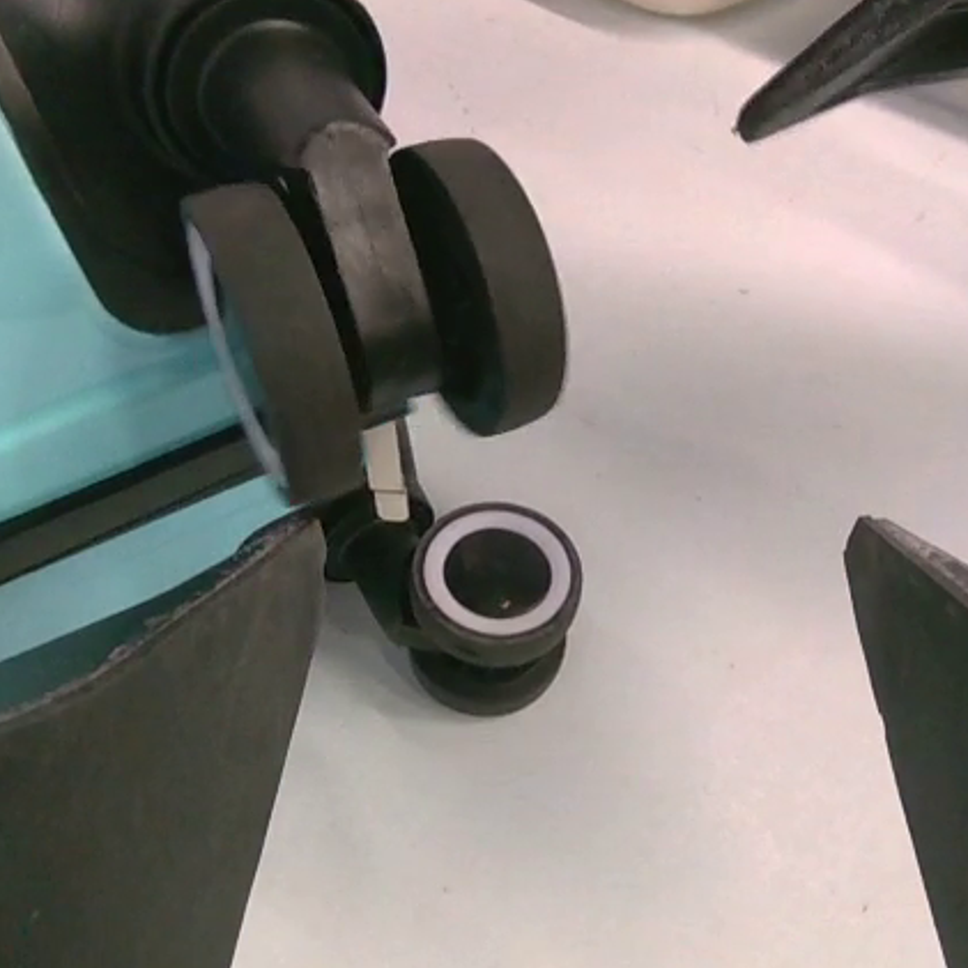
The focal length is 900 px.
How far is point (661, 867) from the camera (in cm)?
26.5
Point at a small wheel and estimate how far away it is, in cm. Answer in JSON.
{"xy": [479, 690], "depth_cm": 28.2}
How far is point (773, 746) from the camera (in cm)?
29.2
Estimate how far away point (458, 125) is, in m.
0.476
